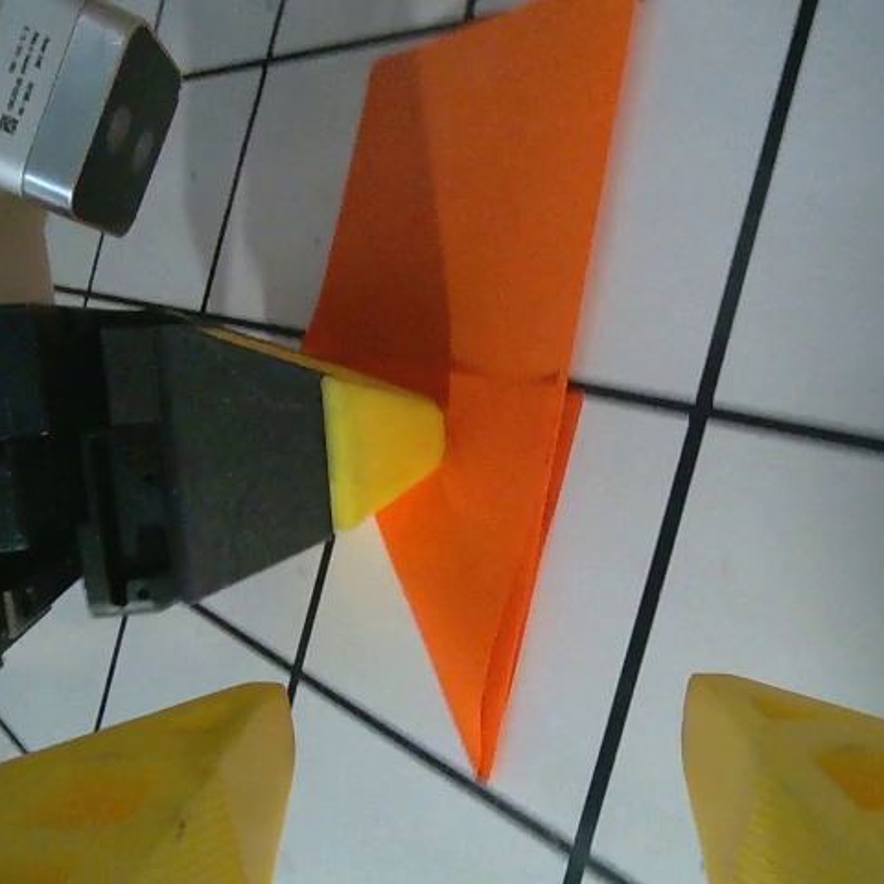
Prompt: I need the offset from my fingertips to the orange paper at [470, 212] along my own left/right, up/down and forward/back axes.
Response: 2 millimetres left / 41 millimetres up / 143 millimetres forward

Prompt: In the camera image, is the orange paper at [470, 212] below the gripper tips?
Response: no

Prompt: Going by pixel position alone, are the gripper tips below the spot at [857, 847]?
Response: no

